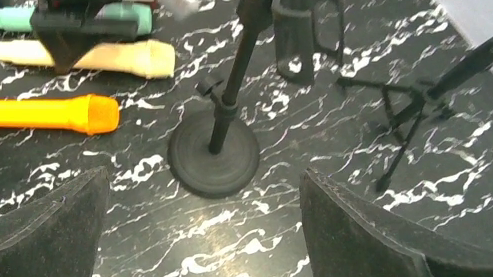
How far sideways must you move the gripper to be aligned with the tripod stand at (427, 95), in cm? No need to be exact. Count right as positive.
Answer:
25
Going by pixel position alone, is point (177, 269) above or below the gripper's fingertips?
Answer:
below
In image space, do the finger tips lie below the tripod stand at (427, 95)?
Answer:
yes
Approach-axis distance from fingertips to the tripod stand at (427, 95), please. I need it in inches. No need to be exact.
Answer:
9
